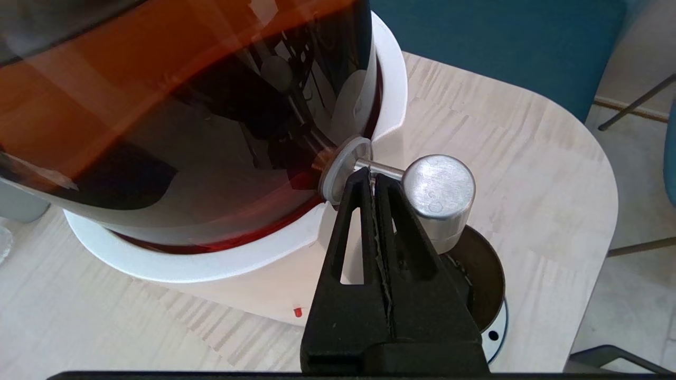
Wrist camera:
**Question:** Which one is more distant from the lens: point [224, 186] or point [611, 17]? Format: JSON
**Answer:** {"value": "point [611, 17]"}

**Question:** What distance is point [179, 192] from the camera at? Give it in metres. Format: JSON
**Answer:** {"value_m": 0.123}

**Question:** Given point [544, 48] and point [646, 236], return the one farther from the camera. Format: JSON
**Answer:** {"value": "point [646, 236]"}

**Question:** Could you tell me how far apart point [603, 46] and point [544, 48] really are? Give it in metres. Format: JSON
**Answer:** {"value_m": 0.132}

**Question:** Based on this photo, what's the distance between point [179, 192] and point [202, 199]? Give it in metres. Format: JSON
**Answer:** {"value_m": 0.009}

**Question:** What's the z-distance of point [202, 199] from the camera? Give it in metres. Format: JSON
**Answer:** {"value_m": 0.130}

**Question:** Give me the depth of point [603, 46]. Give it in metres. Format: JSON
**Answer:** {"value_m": 0.818}

